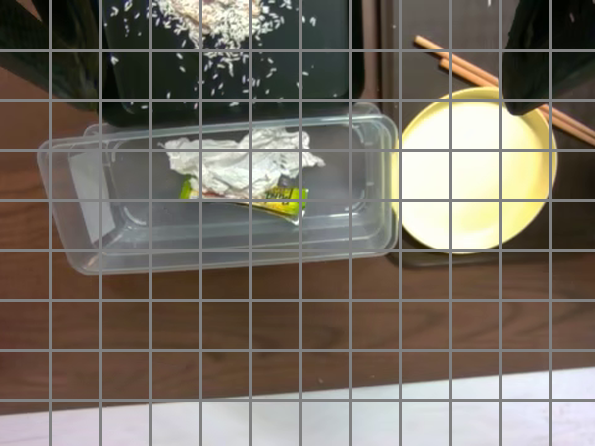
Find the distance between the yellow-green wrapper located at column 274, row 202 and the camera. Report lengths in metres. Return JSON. {"value_m": 0.453}
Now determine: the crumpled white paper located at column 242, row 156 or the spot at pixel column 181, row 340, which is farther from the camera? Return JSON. {"value": "spot at pixel column 181, row 340"}
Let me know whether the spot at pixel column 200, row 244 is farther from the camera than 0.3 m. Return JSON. {"value": true}
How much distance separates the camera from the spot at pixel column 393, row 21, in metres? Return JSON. {"value_m": 0.404}
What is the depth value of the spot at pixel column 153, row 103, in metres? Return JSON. {"value_m": 0.437}
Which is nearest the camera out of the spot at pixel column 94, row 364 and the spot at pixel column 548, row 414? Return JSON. {"value": "spot at pixel column 548, row 414"}
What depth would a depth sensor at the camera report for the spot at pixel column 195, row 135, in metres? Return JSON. {"value_m": 0.441}
